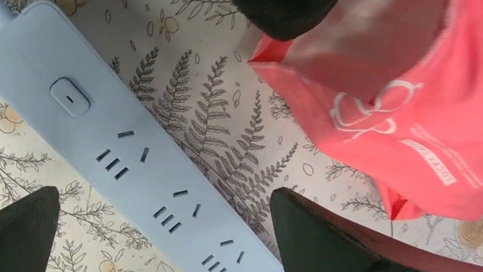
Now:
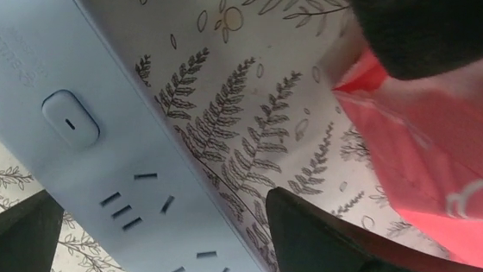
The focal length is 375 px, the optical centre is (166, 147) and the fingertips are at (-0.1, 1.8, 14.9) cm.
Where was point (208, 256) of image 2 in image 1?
[182, 194]
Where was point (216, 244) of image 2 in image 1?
[186, 184]
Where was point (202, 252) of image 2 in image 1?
[176, 192]
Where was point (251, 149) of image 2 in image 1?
[203, 118]
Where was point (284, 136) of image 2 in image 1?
[225, 105]
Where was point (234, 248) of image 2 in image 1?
[201, 186]
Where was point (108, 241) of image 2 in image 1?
[106, 189]
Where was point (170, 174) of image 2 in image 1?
[144, 132]
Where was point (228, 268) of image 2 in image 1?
[200, 204]
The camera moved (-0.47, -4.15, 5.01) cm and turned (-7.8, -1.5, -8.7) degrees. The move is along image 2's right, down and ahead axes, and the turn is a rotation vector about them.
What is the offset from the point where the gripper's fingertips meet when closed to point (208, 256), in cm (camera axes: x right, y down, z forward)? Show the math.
In image 1: (182, 194)
Lens distortion: small
Corrected for the turn = (182, 194) rotated by (7.8, 1.5, 8.7) degrees = (188, 146)
Parallax in y = 146 - 256 = -110 px
Pixels from centre = 146 - 147 = -1 px
Depth = (focal length × move down - pixels from centre × move ahead) / parallax = (375 × (-4.15) - (-1) × 5.01) / (-110) = (-1556.25 - (-5.01)) / (-110) = -1551.24 / (-110) = 14.1 cm
Right of the camera = (x - centre x) × depth / focal length = (208 - 166) × 14.1 / 375 = 1.6 cm
Down from the camera = (y - centre y) × depth / focal length = (256 - 147) × 14.1 / 375 = 4.1 cm
From the fingertips = (right, down, depth) - fingertips = (1.6, 4.1, 14.1) - (-0.1, 1.8, 14.9) = (1.7, 2.3, -0.8) cm
Between the fingers? yes
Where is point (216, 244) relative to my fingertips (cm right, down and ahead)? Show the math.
In image 1: (186, 184)
Lens distortion: small
Corrected for the turn = (186, 184) rotated by (7.8, 1.5, 8.7) degrees = (194, 136)
Parallax in y = 136 - 244 = -108 px
Pixels from centre = 136 - 147 = -11 px
Depth = (focal length × move down - pixels from centre × move ahead) / parallax = (375 × (-4.15) - (-11) × 5.01) / (-108) = (-1556.25 - (-55.11)) / (-108) = -1501.14 / (-108) = 13.9 cm
Right of the camera = (x - centre x) × depth / focal length = (216 - 166) × 13.9 / 375 = 1.9 cm
Down from the camera = (y - centre y) × depth / focal length = (244 - 147) × 13.9 / 375 = 3.6 cm
From the fingertips = (right, down, depth) - fingertips = (1.9, 3.6, 13.9) - (-0.1, 1.8, 14.9) = (2.0, 1.8, -1.0) cm
Between the fingers? yes
